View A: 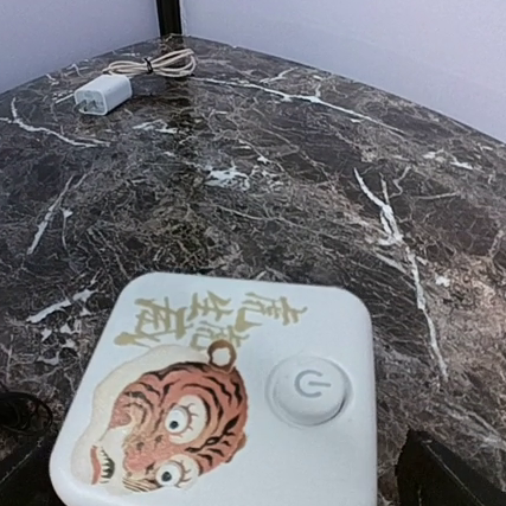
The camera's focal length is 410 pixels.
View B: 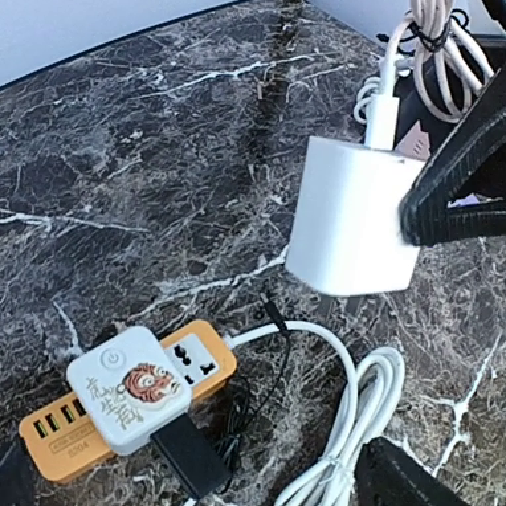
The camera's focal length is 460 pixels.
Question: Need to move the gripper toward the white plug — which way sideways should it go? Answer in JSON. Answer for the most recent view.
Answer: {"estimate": "left"}

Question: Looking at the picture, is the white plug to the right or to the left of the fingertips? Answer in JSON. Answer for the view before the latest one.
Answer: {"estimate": "left"}

